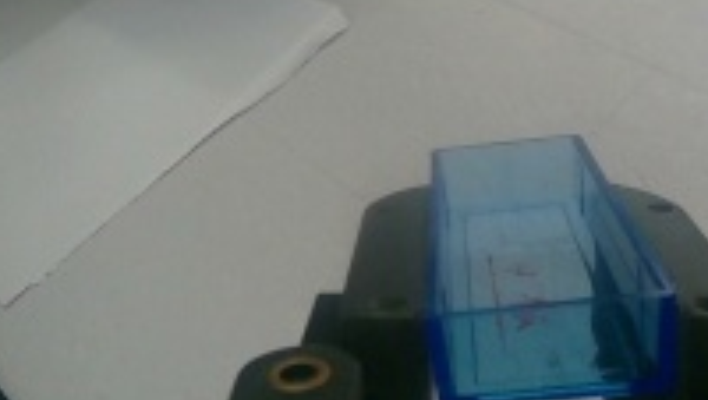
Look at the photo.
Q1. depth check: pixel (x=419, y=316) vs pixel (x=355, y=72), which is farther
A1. pixel (x=355, y=72)

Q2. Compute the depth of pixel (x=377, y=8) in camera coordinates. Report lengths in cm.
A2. 28.3

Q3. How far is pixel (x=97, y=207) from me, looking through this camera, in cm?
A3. 26.1

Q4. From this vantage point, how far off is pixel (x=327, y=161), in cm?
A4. 24.7

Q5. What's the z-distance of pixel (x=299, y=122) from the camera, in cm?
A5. 26.0

